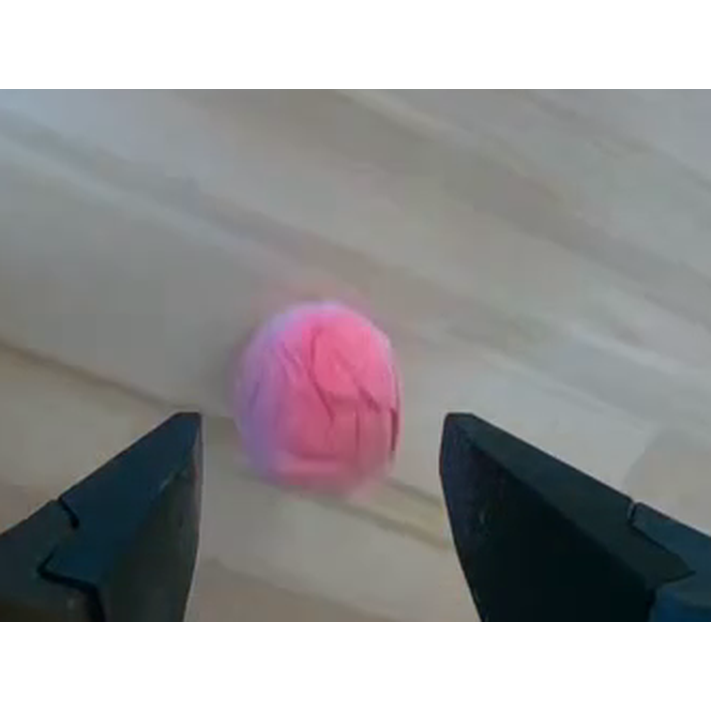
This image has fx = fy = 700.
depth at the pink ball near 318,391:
10.7 cm
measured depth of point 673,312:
14.3 cm
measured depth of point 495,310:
13.6 cm
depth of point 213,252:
12.3 cm
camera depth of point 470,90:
11.9 cm
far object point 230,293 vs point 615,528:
point 230,293
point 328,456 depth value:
10.8 cm
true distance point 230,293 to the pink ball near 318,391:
3.1 cm
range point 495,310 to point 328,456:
4.8 cm
